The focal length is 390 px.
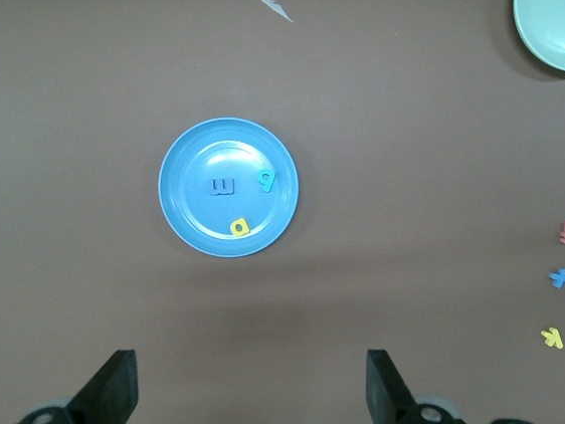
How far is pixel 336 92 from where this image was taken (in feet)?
1.841

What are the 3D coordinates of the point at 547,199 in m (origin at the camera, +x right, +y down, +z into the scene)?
(0.394, -0.019, 0.579)

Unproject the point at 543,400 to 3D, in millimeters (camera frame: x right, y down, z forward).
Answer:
(409, 295, 611)

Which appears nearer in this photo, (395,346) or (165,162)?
(165,162)

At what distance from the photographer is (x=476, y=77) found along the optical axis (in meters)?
0.561

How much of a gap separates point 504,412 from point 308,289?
0.369 meters

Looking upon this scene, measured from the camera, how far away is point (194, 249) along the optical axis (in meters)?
0.581

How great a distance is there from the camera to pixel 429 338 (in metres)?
0.598

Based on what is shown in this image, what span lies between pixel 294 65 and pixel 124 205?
0.322 m

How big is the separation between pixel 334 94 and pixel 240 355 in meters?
0.415

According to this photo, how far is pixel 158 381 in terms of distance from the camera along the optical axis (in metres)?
0.601

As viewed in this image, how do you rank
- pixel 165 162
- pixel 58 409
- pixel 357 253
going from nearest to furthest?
pixel 58 409 < pixel 165 162 < pixel 357 253

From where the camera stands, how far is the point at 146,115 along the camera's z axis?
56.1 cm

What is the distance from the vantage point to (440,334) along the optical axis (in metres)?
0.598

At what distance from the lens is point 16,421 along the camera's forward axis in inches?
23.85

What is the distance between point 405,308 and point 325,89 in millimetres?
348

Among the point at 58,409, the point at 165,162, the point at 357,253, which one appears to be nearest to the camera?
the point at 58,409

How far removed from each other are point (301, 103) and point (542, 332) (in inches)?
19.91

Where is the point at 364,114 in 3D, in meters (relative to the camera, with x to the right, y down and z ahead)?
(0.118, -0.142, 0.564)

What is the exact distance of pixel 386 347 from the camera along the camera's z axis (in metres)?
0.599

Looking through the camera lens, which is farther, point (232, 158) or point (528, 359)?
point (528, 359)

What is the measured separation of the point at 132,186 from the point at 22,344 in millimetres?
304
